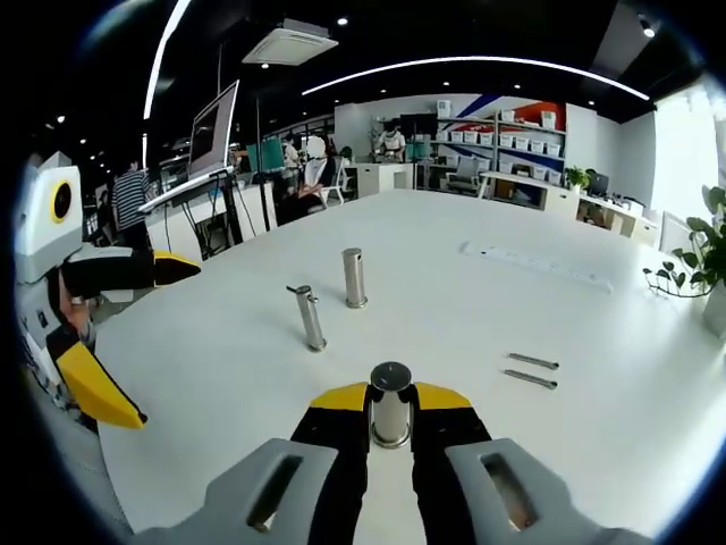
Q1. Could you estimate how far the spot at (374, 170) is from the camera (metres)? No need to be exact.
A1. Approximately 3.20 m.

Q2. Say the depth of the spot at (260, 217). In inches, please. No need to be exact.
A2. Roughly 71 in.

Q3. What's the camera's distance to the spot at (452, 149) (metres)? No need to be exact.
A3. The camera is 4.58 m from the spot at (452, 149).

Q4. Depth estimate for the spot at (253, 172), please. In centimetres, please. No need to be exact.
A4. 152 cm from the camera.

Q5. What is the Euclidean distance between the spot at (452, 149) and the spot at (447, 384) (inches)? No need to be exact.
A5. It's about 217 in.

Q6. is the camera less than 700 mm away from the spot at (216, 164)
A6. yes

